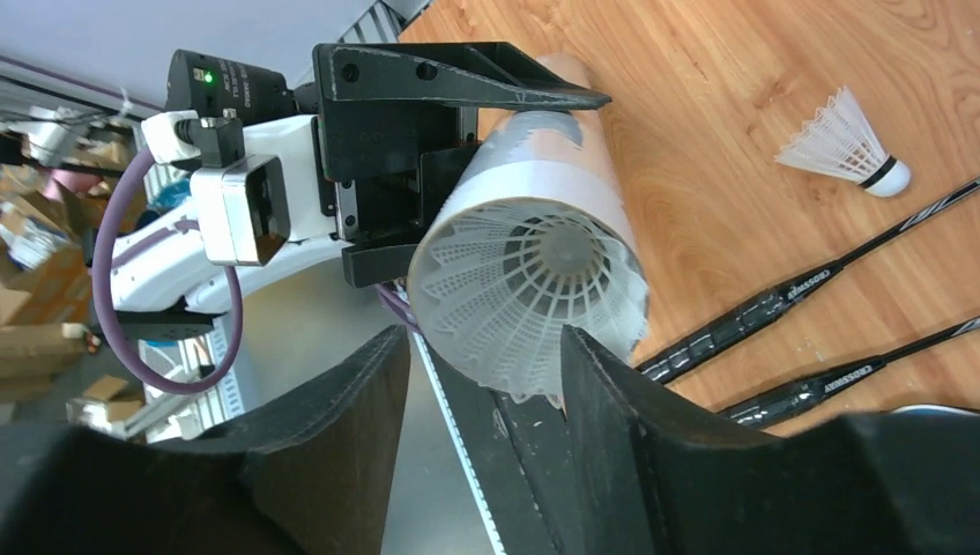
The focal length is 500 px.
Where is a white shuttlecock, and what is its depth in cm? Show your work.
Pixel: (834, 149)
Opposite edges: (809, 121), (883, 196)
Apparent size = sqrt((883 - 809)**2 + (196 - 121)**2) = 105 px
Real size ~ 7.5 cm
Distance from the camera = focal length * real size / apparent size = 500 * 7.5 / 105 = 35.7 cm
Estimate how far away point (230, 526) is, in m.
0.051
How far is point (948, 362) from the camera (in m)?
0.333
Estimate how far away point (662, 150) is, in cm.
44.0
